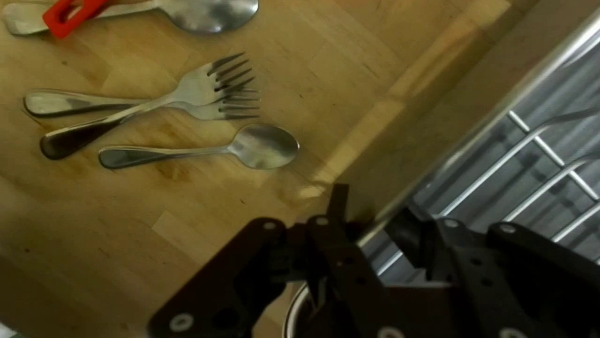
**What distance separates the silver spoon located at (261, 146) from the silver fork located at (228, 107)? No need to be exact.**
4 cm

